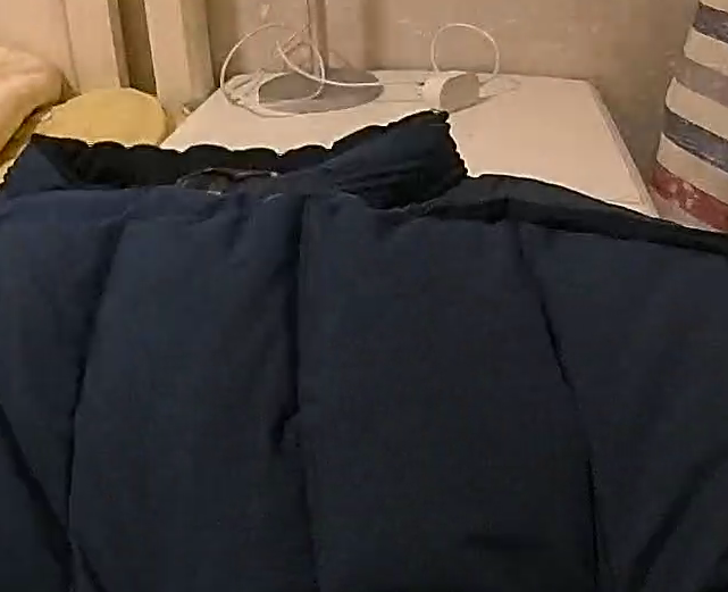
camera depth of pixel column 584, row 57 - 89.7 cm
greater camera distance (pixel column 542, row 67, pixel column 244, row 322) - pixel column 542, row 67
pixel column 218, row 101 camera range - 86.2 cm
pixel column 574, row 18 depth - 87.0 cm
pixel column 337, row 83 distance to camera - 86.7 cm
